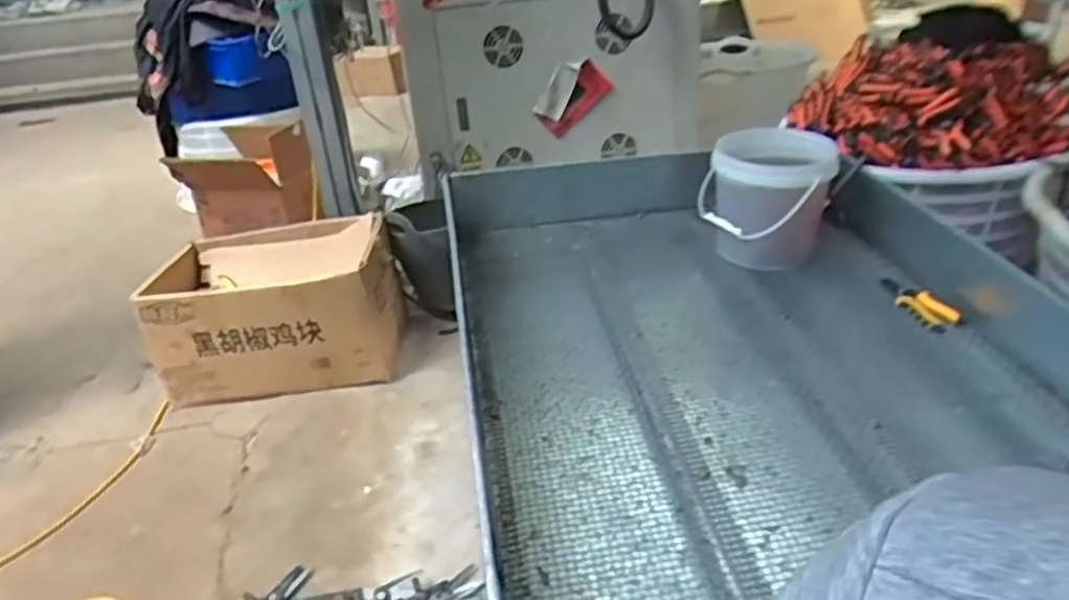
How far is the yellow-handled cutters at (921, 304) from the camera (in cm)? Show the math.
Edges: (880, 279), (954, 326)
Real size: about 14.9 cm
Size in the image = sqrt((954 - 880)^2 + (326 - 279)^2) = 88 px
Focal length: about 770 px
Distance = focal length * real size / size in the image = 770 * 14.9 / 88 = 130.4 cm
